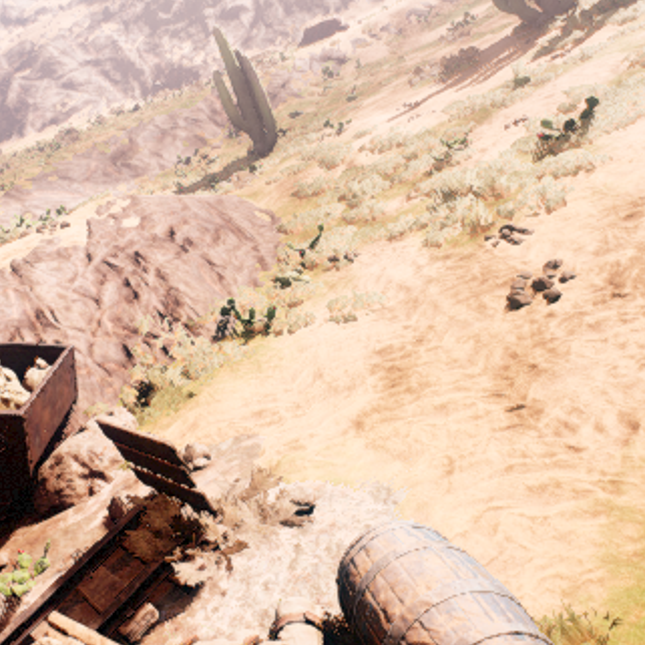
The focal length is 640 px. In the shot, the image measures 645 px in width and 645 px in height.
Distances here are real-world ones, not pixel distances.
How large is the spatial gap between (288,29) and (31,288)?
41.0 m

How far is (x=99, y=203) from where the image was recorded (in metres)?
10.9

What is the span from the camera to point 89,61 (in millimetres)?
49005

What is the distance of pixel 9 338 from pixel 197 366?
2417mm

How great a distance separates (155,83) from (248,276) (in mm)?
40880

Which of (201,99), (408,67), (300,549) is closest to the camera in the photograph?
(300,549)

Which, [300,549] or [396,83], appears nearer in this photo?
[300,549]

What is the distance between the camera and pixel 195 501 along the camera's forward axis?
4.19 metres

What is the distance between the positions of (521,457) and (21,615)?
3532mm

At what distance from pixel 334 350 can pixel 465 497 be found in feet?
10.4

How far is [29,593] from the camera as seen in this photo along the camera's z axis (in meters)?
4.69

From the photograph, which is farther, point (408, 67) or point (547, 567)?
point (408, 67)

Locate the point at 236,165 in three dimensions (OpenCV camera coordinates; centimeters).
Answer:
(-299, -524, 2133)

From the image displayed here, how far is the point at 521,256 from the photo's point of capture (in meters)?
7.25

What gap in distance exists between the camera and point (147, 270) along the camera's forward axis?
9157mm

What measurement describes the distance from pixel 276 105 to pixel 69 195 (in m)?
10.7

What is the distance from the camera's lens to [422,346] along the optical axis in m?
6.40

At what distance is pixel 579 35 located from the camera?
1552 centimetres

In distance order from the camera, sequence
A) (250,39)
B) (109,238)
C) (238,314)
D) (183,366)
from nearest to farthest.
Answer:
1. (183,366)
2. (238,314)
3. (109,238)
4. (250,39)

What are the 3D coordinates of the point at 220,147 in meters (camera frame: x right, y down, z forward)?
(-4.33, -7.18, 26.14)

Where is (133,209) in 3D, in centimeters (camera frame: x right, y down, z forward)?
(-333, -196, 1087)

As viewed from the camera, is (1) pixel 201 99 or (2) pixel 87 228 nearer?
(2) pixel 87 228

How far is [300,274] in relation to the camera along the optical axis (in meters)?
9.53
